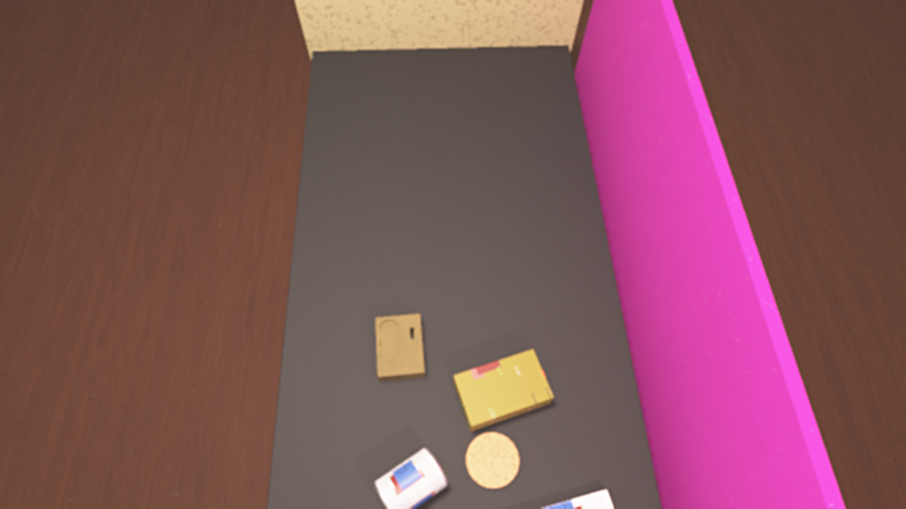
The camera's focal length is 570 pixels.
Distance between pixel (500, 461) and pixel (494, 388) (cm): 13.3
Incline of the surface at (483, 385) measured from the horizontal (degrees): 0
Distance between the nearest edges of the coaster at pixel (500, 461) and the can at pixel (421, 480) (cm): 4.7
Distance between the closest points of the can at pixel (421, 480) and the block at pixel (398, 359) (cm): 14.0
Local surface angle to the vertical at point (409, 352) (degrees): 90
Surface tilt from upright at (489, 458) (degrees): 90
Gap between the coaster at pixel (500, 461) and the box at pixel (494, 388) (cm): 1.3
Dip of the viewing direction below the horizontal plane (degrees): 62
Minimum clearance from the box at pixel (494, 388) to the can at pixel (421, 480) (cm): 8.7
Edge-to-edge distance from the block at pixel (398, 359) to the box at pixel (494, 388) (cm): 5.6
